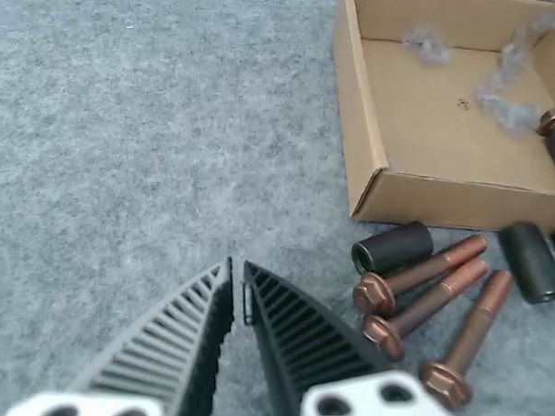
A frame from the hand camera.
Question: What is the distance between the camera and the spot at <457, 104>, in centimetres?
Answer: About 24.9 cm.

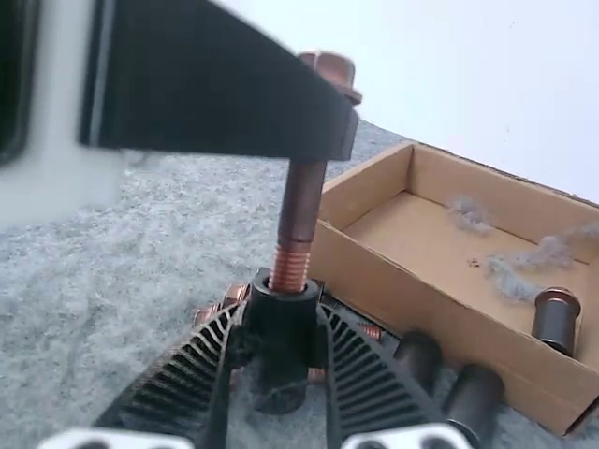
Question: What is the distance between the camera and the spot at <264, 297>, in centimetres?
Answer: About 11.6 cm.

